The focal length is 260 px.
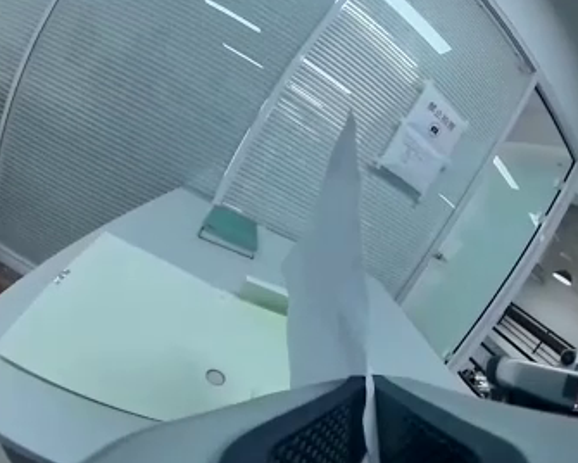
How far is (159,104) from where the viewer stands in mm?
1016

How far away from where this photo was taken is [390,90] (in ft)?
3.46

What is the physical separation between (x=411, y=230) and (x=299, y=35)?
1077 millimetres

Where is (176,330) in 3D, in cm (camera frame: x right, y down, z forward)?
(-18.3, 15.1, 40.4)

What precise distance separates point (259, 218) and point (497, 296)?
191.2 cm

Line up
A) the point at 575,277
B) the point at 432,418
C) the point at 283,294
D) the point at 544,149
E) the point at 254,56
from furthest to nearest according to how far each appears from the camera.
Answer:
the point at 575,277, the point at 544,149, the point at 254,56, the point at 283,294, the point at 432,418

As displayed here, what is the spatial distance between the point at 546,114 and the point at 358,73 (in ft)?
4.97

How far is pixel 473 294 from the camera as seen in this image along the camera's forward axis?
1.76m

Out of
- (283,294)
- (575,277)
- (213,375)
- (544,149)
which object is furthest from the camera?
(575,277)

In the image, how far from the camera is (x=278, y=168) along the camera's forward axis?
1128 mm

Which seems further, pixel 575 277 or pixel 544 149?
pixel 575 277

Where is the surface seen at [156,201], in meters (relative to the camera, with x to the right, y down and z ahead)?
(-0.423, -0.097, 0.838)

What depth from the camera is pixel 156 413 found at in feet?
0.87

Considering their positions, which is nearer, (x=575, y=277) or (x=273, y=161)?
(x=273, y=161)

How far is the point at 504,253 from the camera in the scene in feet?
5.36

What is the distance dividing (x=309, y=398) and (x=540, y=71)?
2.10m

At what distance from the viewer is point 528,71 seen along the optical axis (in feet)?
3.39

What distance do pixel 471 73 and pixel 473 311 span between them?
1.80m

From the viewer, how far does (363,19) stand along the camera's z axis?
94.9 centimetres

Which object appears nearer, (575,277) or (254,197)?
(254,197)

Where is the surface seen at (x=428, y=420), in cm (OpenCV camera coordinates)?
(3.9, 5.8, 5.9)

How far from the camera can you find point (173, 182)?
3.641 ft

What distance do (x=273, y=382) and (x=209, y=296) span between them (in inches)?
8.70
